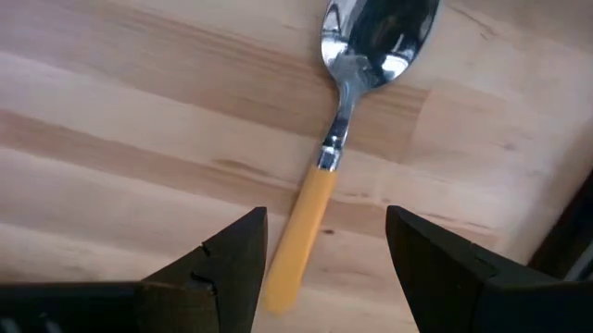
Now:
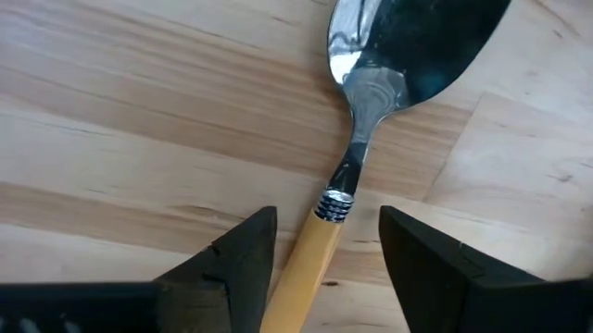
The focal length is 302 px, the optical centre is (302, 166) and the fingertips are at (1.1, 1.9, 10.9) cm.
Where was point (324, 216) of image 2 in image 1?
[321, 167]
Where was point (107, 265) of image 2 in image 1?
[169, 208]
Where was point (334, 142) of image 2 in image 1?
[326, 113]
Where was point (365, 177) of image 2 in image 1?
[351, 139]
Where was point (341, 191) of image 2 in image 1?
[333, 147]
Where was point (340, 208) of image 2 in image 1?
[333, 161]
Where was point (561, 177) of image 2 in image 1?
[505, 144]
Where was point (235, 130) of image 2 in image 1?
[258, 103]
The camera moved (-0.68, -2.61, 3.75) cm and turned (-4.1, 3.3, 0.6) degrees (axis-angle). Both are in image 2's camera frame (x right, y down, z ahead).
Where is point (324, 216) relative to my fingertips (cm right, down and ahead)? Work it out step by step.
Match in image 1: (321, 167)
Lens distortion: small
Without the rotation = (321, 167) rotated by (4.1, -3.3, -0.6) degrees = (303, 145)
Parallax in y = 145 - 216 = -71 px
Pixels from centre = 145 - 166 = -21 px
Depth = (focal length × move down - pixels from centre × move ahead) / parallax = (302 × (-2.61) - (-21) × 3.75) / (-71) = (-788.22 - (-78.75)) / (-71) = -709.47 / (-71) = 10.0 cm
Right of the camera = (x - centre x) × depth / focal length = (324 - 302) × 10.0 / 302 = 0.7 cm
Down from the camera = (y - centre y) × depth / focal length = (216 - 166) × 10.0 / 302 = 1.7 cm
Offset = (right, down, depth) - fingertips = (0.7, 1.7, 10.0) - (1.1, 1.9, 10.9) = (-0.4, -0.2, -0.9) cm
Between the fingers? yes
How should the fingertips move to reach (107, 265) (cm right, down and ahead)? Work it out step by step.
Match in image 1: (169, 208)
Lens distortion: small
Without the rotation = (169, 208) rotated by (4.1, -3.3, -0.6) degrees = (149, 189)
Parallax in y = 189 - 265 = -76 px
Pixels from centre = 189 - 166 = 23 px
Depth = (focal length × move down - pixels from centre × move ahead) / parallax = (302 × (-2.61) - 23 × 3.75) / (-76) = (-788.22 - 86.25) / (-76) = -874.47 / (-76) = 11.5 cm
Right of the camera = (x - centre x) × depth / focal length = (107 - 302) × 11.5 / 302 = -7.4 cm
Down from the camera = (y - centre y) × depth / focal length = (265 - 166) × 11.5 / 302 = 3.8 cm
Offset = (right, down, depth) - fingertips = (-7.4, 3.8, 11.5) - (1.1, 1.9, 10.9) = (-8.5, 1.9, 0.6) cm
Between the fingers? no
